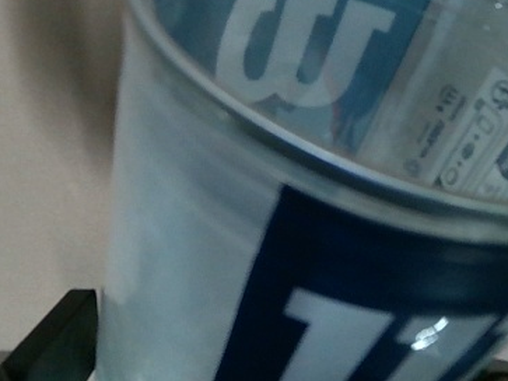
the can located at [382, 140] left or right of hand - Right
